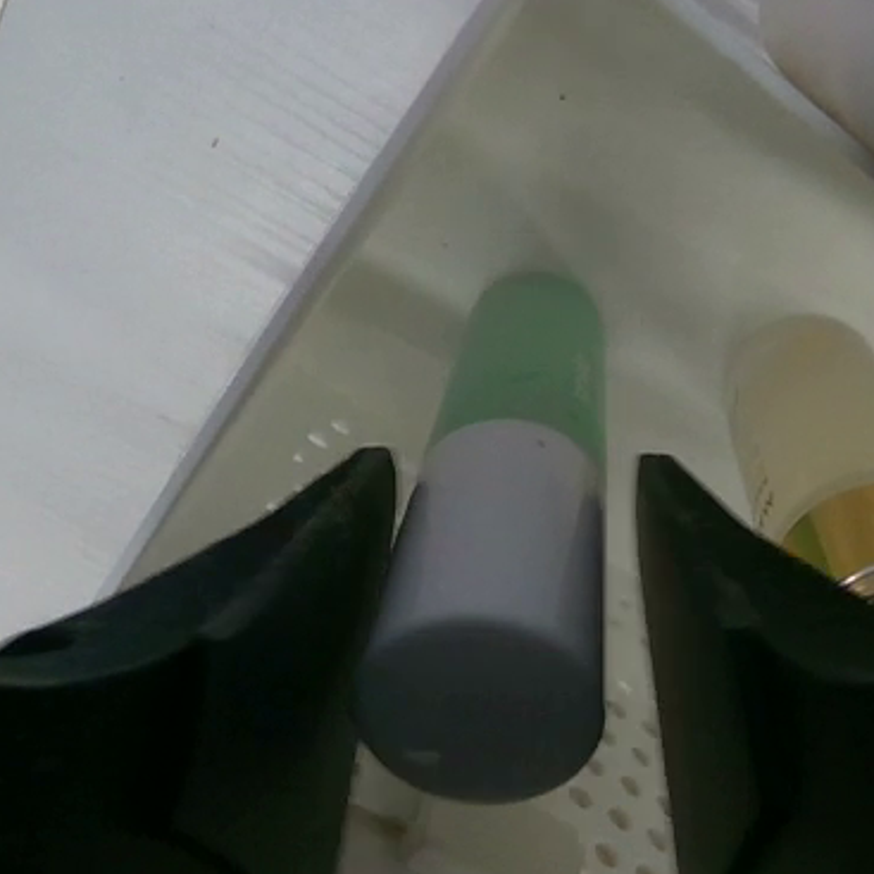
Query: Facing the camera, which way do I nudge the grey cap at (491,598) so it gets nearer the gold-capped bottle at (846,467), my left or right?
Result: Left.
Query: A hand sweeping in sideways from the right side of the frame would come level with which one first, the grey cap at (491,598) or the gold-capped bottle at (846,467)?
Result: The gold-capped bottle.
